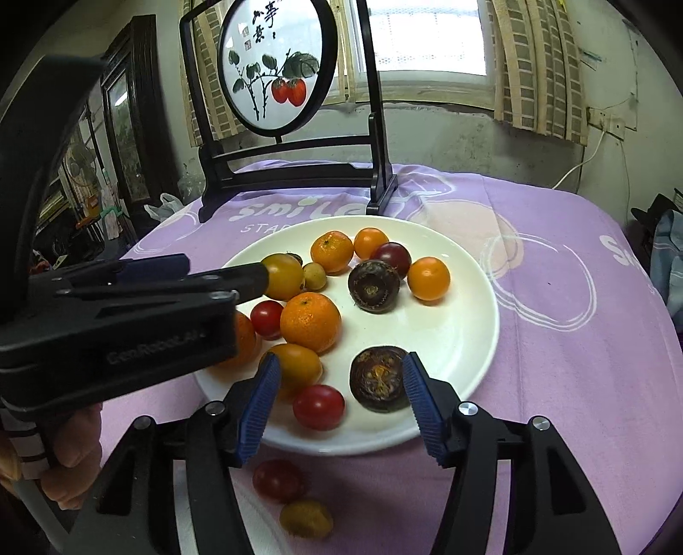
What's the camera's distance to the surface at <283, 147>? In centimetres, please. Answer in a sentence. It's 38.1 cm away.
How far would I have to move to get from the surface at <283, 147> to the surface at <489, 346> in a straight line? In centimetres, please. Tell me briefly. About 40.8 cm, straight-line.
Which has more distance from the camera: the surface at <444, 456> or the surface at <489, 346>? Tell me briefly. Probably the surface at <489, 346>.
